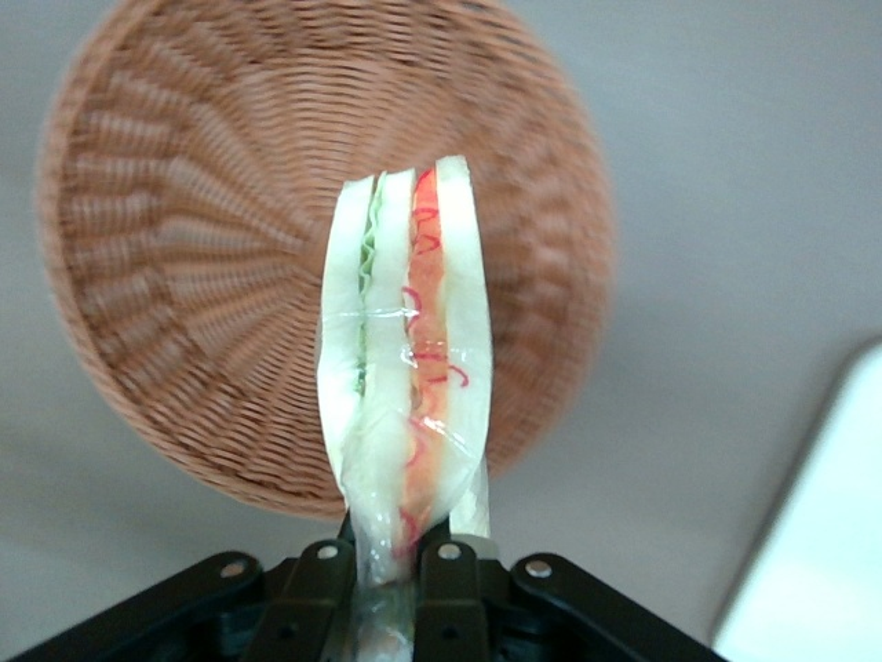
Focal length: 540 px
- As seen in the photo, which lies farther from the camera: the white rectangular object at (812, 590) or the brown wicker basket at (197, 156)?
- That's the white rectangular object.
